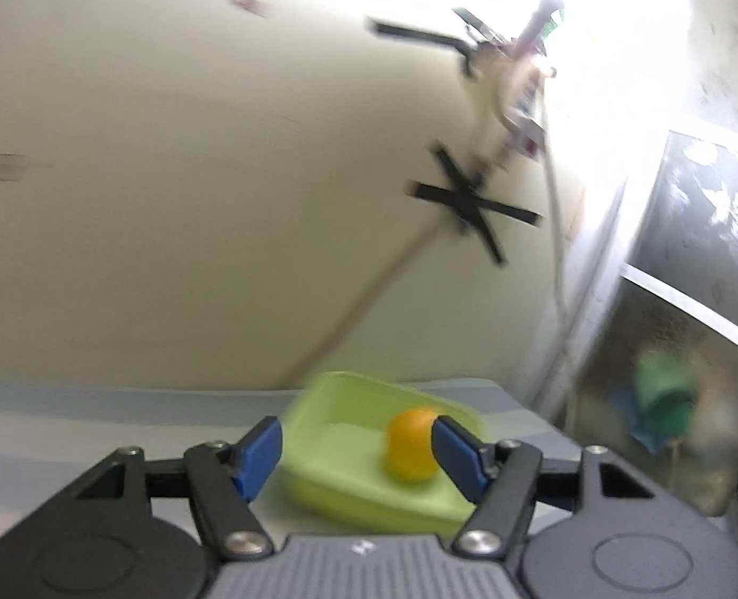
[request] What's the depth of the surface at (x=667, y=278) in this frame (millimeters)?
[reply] 491
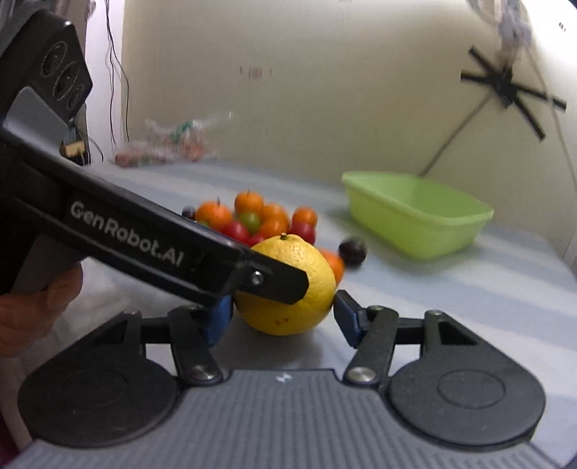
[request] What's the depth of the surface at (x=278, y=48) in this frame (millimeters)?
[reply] 468
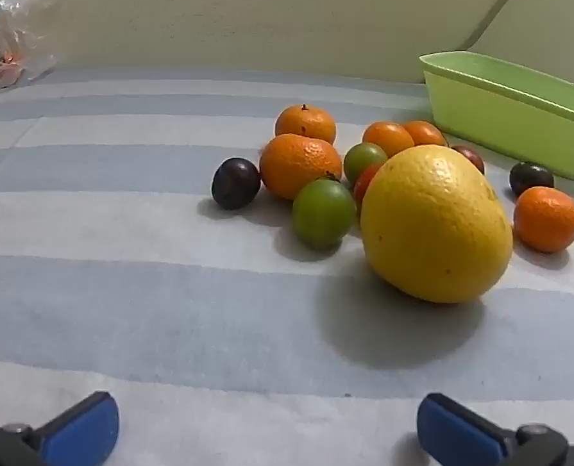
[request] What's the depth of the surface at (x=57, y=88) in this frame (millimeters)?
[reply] 437
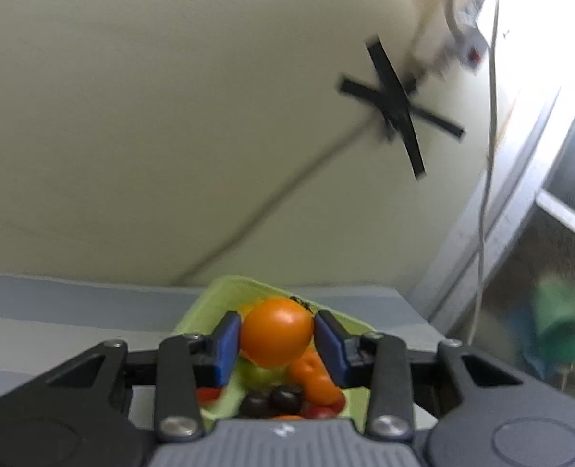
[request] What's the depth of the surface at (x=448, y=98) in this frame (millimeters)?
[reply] 411
